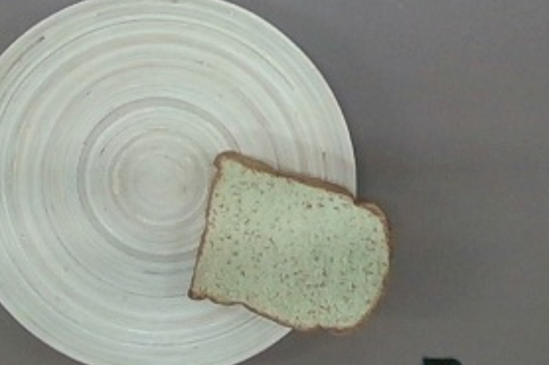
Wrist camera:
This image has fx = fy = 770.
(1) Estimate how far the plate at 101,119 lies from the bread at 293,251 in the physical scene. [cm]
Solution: 17.6 cm
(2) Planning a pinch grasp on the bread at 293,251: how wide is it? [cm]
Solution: 13.7 cm
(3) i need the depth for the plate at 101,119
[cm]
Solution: 58.7 cm
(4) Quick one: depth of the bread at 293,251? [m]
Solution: 0.560 m
